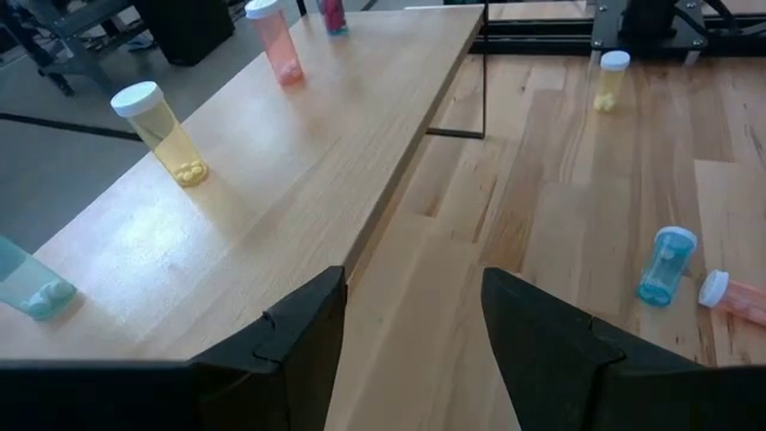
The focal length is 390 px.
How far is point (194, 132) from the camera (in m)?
0.297
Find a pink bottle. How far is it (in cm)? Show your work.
Position in the image: (730, 297)
Opposite edges: (731, 313), (741, 282)
Apparent span = √((741 − 731)² + (313 − 282)²) = 33 px
Physical span ≈ 2.3 cm
Depth = focal length × physical span ÷ apparent span = 390 × 2.3 ÷ 33 = 27.2 cm
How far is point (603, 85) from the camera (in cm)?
42.9
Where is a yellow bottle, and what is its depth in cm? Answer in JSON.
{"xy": [139, 105], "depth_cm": 21.1}
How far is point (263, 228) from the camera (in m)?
0.214
